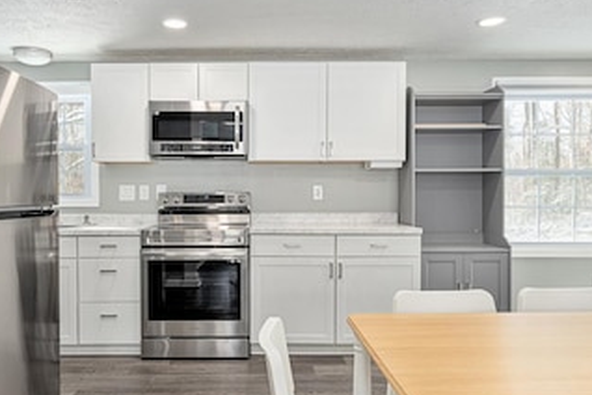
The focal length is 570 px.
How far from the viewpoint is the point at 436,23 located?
378 cm

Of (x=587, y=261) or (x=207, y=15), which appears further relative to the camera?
(x=587, y=261)

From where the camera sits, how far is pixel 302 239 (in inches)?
163

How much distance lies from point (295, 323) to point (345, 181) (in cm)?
128

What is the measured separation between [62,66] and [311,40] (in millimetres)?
2143

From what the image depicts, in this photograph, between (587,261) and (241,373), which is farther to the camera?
(587,261)

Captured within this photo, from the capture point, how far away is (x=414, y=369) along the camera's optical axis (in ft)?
4.71

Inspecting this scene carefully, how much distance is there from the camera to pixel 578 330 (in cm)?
188

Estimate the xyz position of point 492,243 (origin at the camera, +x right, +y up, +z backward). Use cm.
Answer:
(150, -35, -447)

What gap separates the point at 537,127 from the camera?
4.90m

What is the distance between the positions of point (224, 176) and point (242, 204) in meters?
0.29

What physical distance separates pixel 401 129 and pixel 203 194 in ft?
5.38

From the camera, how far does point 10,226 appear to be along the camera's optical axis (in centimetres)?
221

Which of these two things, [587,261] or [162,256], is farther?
[587,261]

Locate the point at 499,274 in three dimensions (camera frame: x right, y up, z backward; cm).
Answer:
(149, -57, -426)

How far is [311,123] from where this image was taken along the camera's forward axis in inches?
173

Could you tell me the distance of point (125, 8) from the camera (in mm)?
3353

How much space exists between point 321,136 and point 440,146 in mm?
1030

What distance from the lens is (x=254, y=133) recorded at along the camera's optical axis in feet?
14.3

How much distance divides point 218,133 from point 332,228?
3.67 ft

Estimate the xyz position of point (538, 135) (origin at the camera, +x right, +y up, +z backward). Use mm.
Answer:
(2039, 527, -4899)
